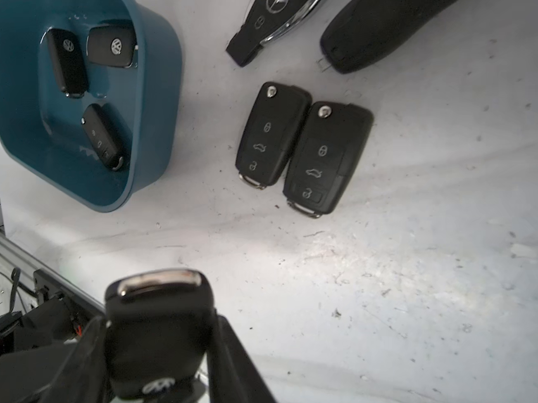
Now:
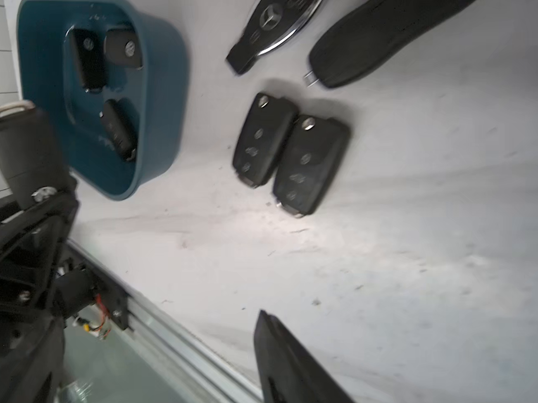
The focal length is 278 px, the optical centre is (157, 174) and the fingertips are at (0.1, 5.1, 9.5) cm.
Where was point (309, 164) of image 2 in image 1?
[328, 155]
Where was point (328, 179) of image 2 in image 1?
[349, 171]
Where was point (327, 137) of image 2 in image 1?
[348, 123]
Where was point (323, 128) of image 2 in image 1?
[343, 114]
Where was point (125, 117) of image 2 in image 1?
[110, 123]
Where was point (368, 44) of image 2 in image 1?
[391, 18]
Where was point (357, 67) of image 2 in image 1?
[379, 44]
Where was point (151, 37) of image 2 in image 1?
[145, 23]
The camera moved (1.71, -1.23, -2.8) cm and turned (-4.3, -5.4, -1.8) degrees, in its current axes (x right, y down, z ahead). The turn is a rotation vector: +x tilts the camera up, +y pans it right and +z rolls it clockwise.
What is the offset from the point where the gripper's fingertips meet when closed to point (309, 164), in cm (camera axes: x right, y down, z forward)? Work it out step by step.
Same point in image 1: (328, 155)
Lens distortion: small
With the camera's turn undone = (328, 155) rotated by (4.3, 5.4, 1.8) degrees = (369, 138)
Disparity in x = 369 − 309 = 60 px
Pixels from centre = 369 − 157 = 212 px
Depth = (focal length × move right − pixels from centre × move ahead) ÷ disparity = (278 × 1.71 − 212 × (-2.8)) ÷ 60 = (475.38 − (-593.6)) ÷ 60 = 1068.98 ÷ 60 = 17.8 cm
Right of the camera = (x − centre x) × depth ÷ focal length = (309 − 157) × 17.8 ÷ 278 = 9.7 cm
Down from the camera = (y − centre y) × depth ÷ focal length = (164 − 174) × 17.8 ÷ 278 = -0.6 cm
Offset = (right, down, depth) − fingertips = (9.7, -0.6, 17.8) − (0.1, 5.1, 9.5) = (9.6, -5.7, 8.3) cm
Between the fingers? no
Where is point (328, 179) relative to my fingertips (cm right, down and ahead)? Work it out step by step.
Same point in image 1: (349, 171)
Lens distortion: small
With the camera's turn undone = (349, 171) rotated by (4.3, 5.4, 1.8) degrees = (392, 156)
Disparity in x = 392 − 328 = 64 px
Pixels from centre = 392 − 157 = 235 px
Depth = (focal length × move right − pixels from centre × move ahead) ÷ disparity = (278 × 1.71 − 235 × (-2.8)) ÷ 64 = (475.38 − (-658)) ÷ 64 = 1133.38 ÷ 64 = 17.7 cm
Right of the camera = (x − centre x) × depth ÷ focal length = (328 − 157) × 17.7 ÷ 278 = 10.9 cm
Down from the camera = (y − centre y) × depth ÷ focal length = (179 − 174) × 17.7 ÷ 278 = 0.3 cm
Offset = (right, down, depth) − fingertips = (10.9, 0.3, 17.7) − (0.1, 5.1, 9.5) = (10.8, -4.8, 8.2) cm
Between the fingers? no
